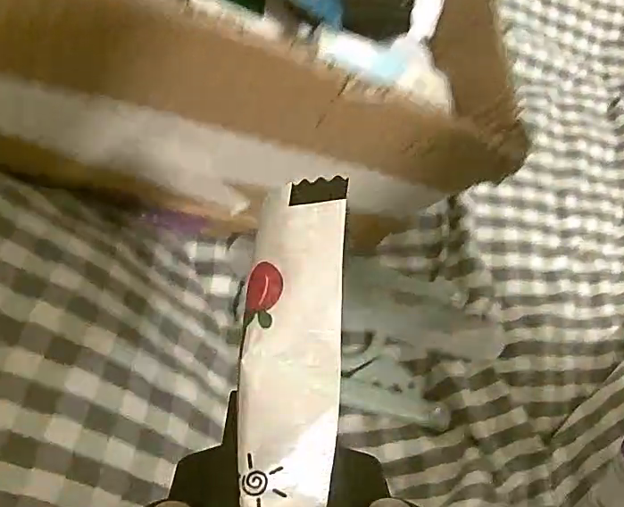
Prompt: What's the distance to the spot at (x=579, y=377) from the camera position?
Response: 28.5 cm.

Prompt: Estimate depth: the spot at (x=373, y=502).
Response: 8.2 cm.

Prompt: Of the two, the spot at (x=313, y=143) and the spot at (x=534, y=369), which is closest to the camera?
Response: The spot at (x=313, y=143).

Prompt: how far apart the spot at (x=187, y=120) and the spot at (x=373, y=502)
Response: 12.6 cm.

